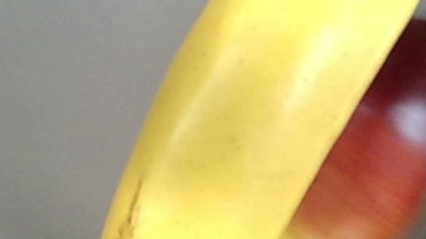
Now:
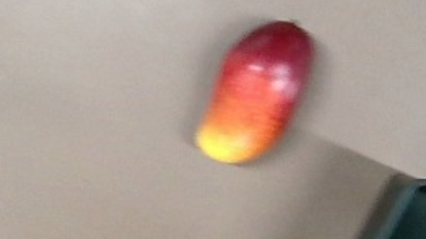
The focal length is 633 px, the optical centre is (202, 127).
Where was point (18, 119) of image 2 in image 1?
out of view
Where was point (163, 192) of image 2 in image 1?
out of view
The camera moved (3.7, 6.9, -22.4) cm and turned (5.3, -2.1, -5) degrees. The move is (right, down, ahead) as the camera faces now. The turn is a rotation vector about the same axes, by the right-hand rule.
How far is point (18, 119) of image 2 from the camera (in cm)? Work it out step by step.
Match in image 1: out of view, so can't triangulate
Estimated depth ≈ 55.7 cm
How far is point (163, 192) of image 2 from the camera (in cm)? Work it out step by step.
Match in image 1: out of view, so can't triangulate
Estimated depth ≈ 54.5 cm
